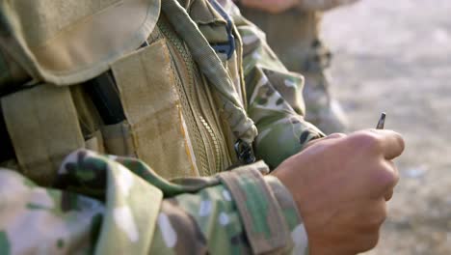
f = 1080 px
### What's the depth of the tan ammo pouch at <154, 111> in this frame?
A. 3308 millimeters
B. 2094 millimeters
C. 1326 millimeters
C

